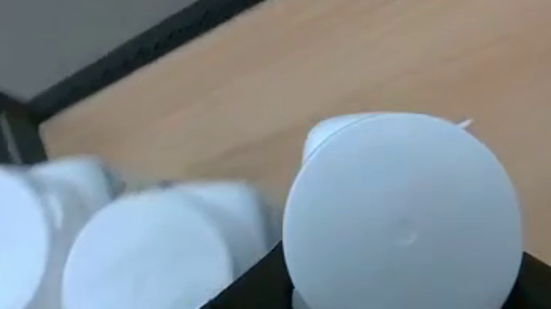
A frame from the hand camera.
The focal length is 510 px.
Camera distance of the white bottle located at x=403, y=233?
About 7.4 cm.
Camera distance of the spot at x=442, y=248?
About 7.4 cm.
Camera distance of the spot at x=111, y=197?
About 13.5 cm.
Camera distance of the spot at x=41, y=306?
About 11.4 cm.
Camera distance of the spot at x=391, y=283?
About 7.4 cm.
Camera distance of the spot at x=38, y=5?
About 140.8 cm.
